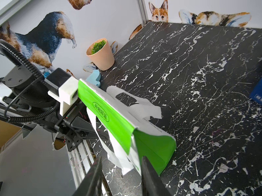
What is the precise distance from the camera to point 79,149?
1.376 feet

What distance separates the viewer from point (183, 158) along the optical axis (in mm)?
292

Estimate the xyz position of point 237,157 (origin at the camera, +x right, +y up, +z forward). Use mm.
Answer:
(232, -122, 260)

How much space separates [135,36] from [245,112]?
63.8cm

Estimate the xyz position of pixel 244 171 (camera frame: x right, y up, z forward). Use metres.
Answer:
(0.232, -0.142, 0.246)

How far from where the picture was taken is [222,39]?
0.446 m

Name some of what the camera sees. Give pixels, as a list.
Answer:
- white handle strap [120, 160]

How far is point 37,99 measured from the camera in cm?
19.9

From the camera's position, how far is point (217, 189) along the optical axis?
0.799 ft

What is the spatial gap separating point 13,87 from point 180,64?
502 millimetres

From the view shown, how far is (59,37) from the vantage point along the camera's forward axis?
21.88 inches

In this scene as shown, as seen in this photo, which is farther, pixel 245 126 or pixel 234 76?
pixel 234 76

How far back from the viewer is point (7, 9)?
40.0cm

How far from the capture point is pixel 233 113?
30.8cm

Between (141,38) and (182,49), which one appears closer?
(182,49)

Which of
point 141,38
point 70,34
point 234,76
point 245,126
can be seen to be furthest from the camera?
point 141,38

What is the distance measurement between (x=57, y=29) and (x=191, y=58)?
648 mm

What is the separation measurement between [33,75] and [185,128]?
377 mm
